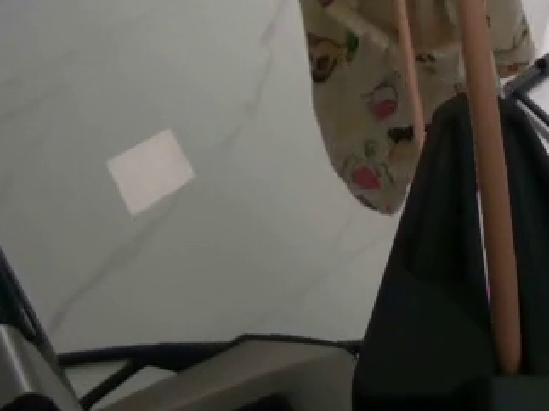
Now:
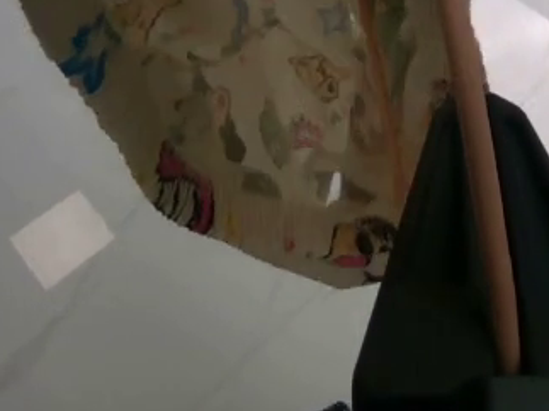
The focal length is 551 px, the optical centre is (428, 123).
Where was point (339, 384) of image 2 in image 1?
hidden
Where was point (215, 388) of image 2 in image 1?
[279, 306]
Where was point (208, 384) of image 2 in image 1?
[274, 302]
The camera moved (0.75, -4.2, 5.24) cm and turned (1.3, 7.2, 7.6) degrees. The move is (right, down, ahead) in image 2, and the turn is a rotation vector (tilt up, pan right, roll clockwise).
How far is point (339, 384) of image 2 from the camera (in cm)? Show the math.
Same point in image 1: hidden, so can't triangulate
Depth ≈ 93.2 cm
